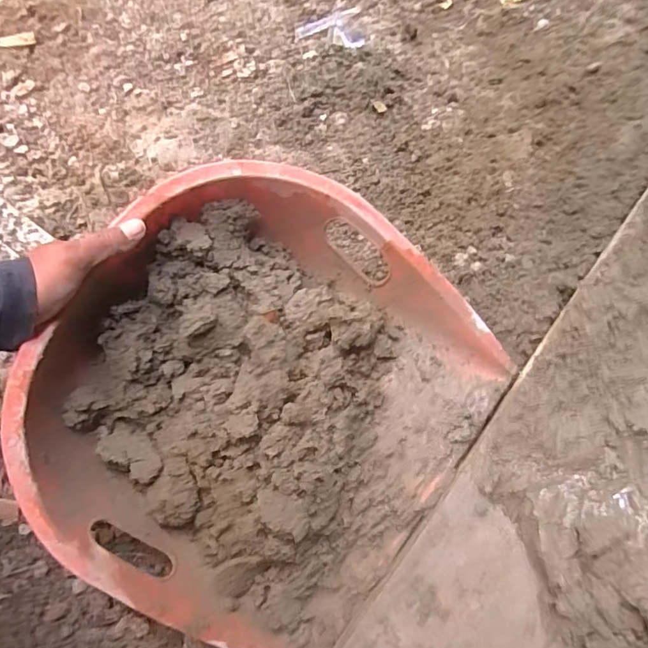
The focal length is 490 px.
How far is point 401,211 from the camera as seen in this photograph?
64.9 cm

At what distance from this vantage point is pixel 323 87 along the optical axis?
0.706 m

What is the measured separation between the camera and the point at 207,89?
715mm

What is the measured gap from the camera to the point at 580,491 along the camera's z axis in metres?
0.453

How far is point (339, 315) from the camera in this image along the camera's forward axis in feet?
1.686

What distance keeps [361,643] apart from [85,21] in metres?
0.899

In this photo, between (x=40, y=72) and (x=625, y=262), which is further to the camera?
(x=40, y=72)

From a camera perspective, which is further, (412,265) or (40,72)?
(40,72)

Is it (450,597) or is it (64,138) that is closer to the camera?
(450,597)

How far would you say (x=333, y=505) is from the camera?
0.477 metres

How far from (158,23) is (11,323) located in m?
0.579

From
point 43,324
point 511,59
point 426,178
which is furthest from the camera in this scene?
point 511,59

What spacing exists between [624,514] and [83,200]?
2.231 feet

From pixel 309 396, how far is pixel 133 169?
37.7 centimetres

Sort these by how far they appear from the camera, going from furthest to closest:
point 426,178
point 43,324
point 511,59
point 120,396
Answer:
point 511,59, point 426,178, point 120,396, point 43,324

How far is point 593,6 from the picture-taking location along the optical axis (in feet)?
2.582

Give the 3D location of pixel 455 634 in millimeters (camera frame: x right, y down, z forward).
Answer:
(123, 291, 434)

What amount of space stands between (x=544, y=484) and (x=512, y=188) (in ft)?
1.267

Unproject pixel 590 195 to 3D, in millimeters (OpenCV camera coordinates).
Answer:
(348, -164, 652)

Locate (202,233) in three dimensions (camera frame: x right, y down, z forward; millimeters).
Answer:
(-122, -89, 514)

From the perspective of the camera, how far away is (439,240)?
2.045 ft

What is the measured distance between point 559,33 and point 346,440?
0.699 meters

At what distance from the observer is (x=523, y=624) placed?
0.431 meters
